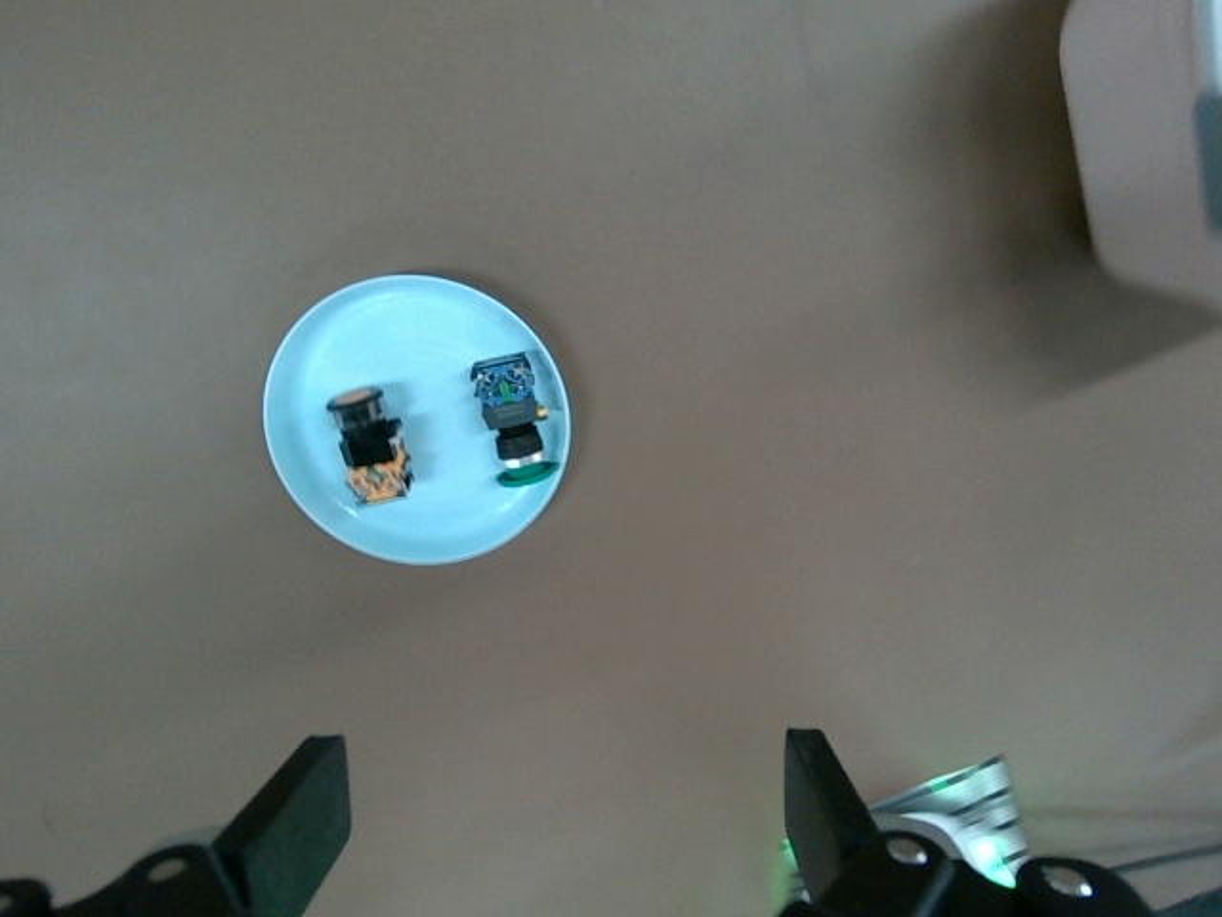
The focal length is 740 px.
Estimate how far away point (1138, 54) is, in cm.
35.8
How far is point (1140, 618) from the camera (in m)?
0.584
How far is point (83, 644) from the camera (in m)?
0.499
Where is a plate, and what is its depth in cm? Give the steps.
Location: (405, 335)
Endpoints: (264, 419), (569, 419)
Apparent size = 569 - 264 = 305 px
Actual size ~ 18.6 cm
Distance = focal length * actual size / apparent size = 740 * 18.6 / 305 = 45.1 cm
